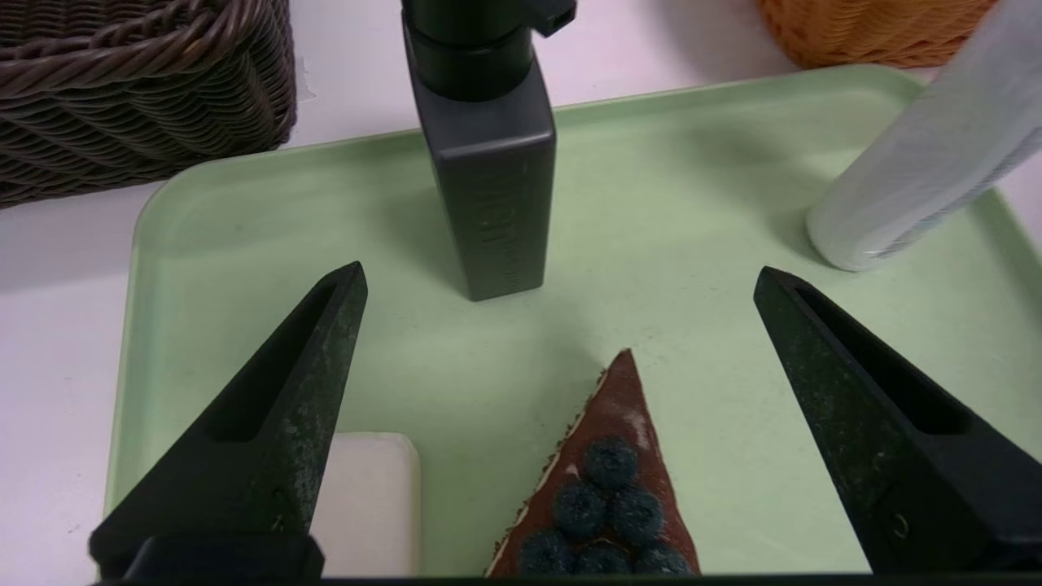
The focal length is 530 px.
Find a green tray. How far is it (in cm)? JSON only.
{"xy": [696, 168], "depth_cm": 25.2}
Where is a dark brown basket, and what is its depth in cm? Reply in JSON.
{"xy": [146, 82], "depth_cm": 17.0}
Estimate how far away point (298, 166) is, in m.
0.250
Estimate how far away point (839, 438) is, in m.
0.093
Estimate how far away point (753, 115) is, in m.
0.264
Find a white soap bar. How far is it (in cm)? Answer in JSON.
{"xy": [367, 509], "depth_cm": 17.0}
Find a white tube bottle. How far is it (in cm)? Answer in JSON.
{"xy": [964, 135], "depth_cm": 15.9}
